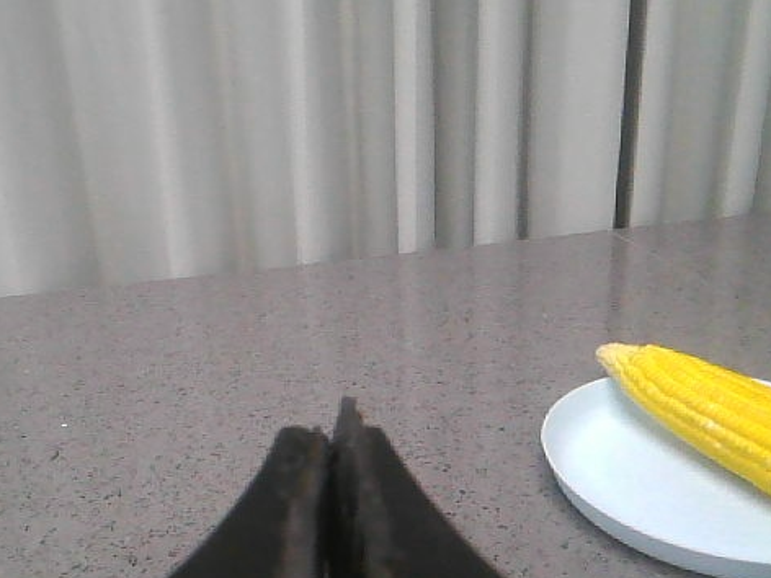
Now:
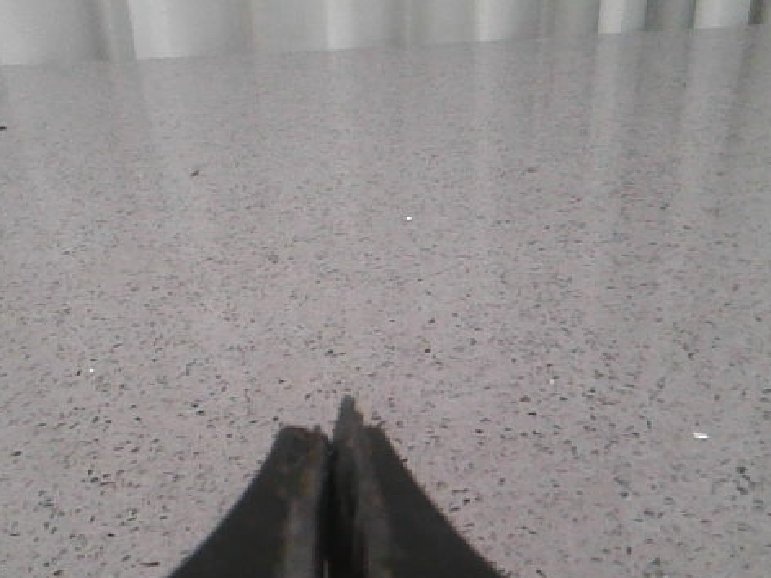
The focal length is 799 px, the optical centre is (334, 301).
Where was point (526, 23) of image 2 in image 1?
[340, 246]
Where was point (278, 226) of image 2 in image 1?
[135, 519]
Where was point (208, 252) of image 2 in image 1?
[74, 559]
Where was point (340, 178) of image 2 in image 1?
[187, 453]
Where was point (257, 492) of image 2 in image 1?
on the gripper
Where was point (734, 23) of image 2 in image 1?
[506, 238]
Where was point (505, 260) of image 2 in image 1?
hidden
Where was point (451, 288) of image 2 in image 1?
out of view
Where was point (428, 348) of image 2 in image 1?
out of view
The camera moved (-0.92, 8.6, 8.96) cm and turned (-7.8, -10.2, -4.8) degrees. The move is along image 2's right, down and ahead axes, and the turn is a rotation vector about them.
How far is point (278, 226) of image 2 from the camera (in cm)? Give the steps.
In image 1: (135, 519)
Lens distortion: small
With the camera's turn undone = (135, 519) rotated by (7.8, 10.2, 4.8) degrees = (272, 390)
Shift in y = 390 - 226 = 164 px
Pixels from centre = 390 - 301 = 89 px
Depth = (focal length · move down - pixels from centre · move ahead) / shift = (799 · 8.6 - 89 · 8.96) / 164 = (6871.4 - 797.44) / 164 = 6073.96 / 164 = 37.0 cm
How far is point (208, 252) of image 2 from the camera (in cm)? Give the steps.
In image 1: (74, 559)
Lens distortion: small
With the camera's turn undone = (74, 559) rotated by (7.8, 10.2, 4.8) degrees = (215, 420)
Shift in y = 420 - 252 = 168 px
Pixels from centre = 420 - 301 = 119 px
Depth = (focal length · move down - pixels from centre · move ahead) / shift = (799 · 8.6 - 119 · 8.96) / 168 = (6871.4 - 1066.24) / 168 = 5805.16 / 168 = 34.6 cm
